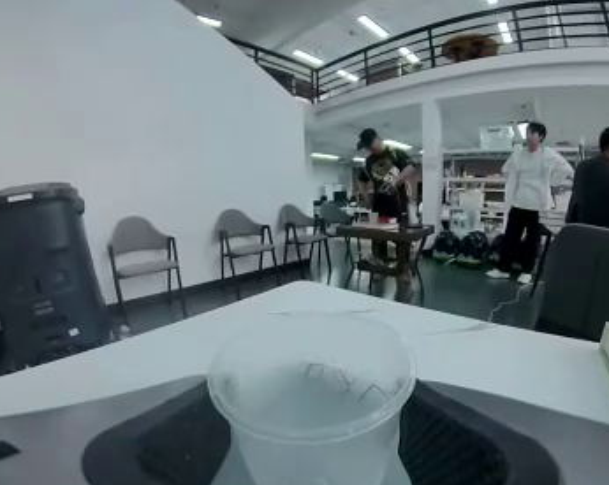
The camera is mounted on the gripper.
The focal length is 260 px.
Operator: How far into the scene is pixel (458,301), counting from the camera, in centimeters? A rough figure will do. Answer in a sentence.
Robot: From where the picture was taken, pixel (458,301) is about 200 centimeters away.
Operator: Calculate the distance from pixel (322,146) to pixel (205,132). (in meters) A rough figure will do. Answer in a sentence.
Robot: In the real scene, pixel (322,146) and pixel (205,132) are separated by 4.99 meters, point to point.
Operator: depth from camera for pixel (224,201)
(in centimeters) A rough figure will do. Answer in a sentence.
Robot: The depth of pixel (224,201) is 249 centimeters.
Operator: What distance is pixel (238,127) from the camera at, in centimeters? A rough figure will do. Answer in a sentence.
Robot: In camera coordinates, pixel (238,127) has a depth of 250 centimeters.
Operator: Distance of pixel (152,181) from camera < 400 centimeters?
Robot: Yes.
